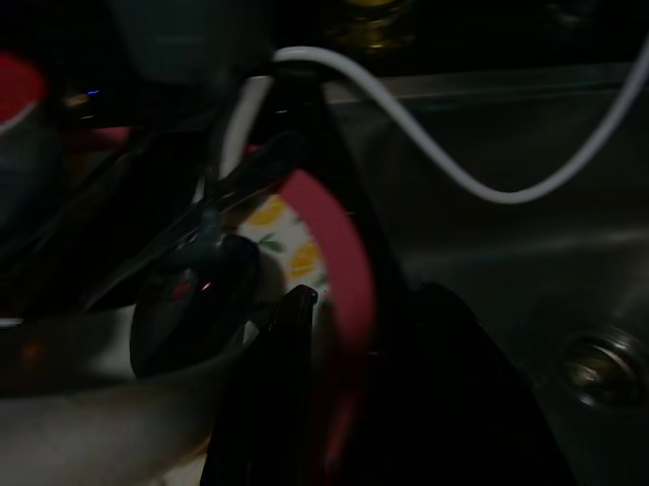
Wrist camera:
camera distance: the spot at pixel (594, 87) less than the spot at pixel (109, 361)?
No.

camera distance: the spot at pixel (167, 262) less than the spot at pixel (85, 419)?
No.

camera distance: the pink-rimmed plate at (325, 253) less than the spot at pixel (609, 122)?
Yes.

